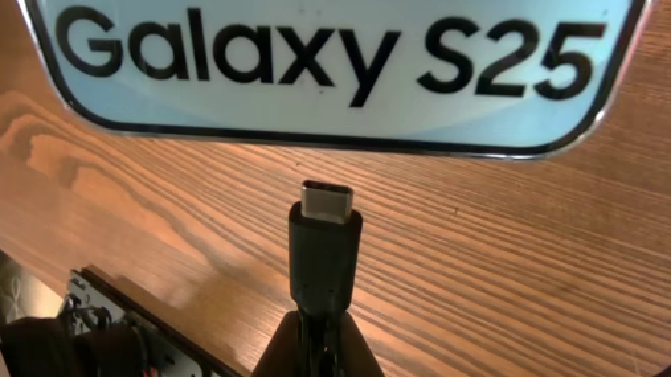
**Which is the more distant of pixel column 3, row 361 and the charger located at column 326, row 238? Reply in plain English.**
Pixel column 3, row 361 is more distant.

**Which is the more distant of pixel column 659, row 168 and pixel column 389, row 299? Reply in plain English.**
Pixel column 389, row 299 is more distant.

**What's the range from the camera to pixel column 429, row 286? Roughly is fine. Reply in plain English.**
Estimated at 0.33 meters.

**I'd like the distance from the camera to pixel column 543, row 199. Roughly is fine. Reply in plain English.**
Depth: 0.30 meters.

**Kindly provide the distance between the charger located at column 326, row 238 and pixel column 659, row 168. Roughly is fine. Reply in plain English.**
roughly 0.28 meters

**Say the depth of pixel column 13, row 340. Roughly is fine. Reply in plain English.**
It's about 0.33 meters away.

